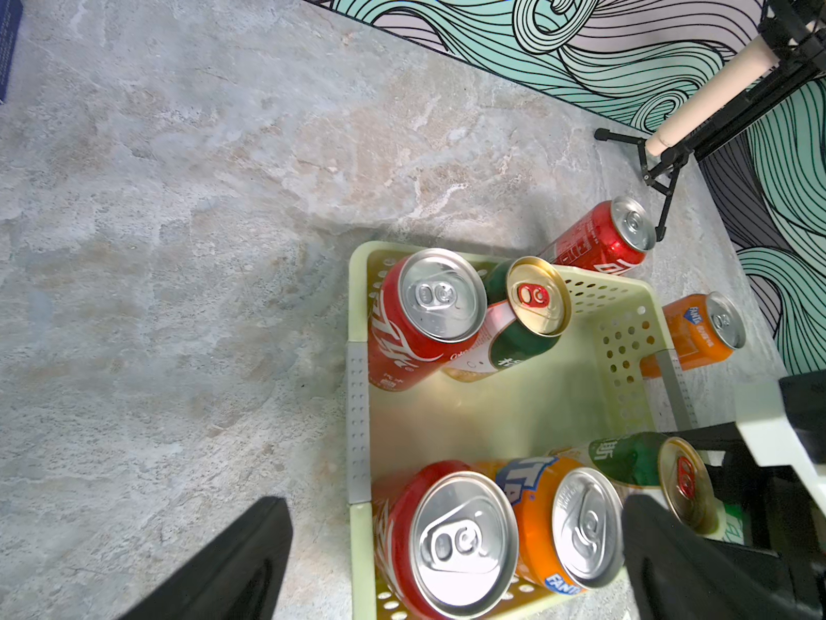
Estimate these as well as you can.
Fingertips: closer than 20 centimeters to the orange can near (703, 317)?
Options: No | Yes
No

Does the corner red can near (428, 311) lie on the left-hand or right-hand side of the gripper?
Options: left | right
left

Tell me whether the near-row red can near (445, 520) or the bright green can near (528, 317) is closer to the end effector's fingertips.
Options: the bright green can | the near-row red can
the near-row red can

Along the approach direction, how far is the corner red can near (428, 311) past the fingertips?
Options: 10.8 centimeters | 36.7 centimeters | 19.9 centimeters
10.8 centimeters

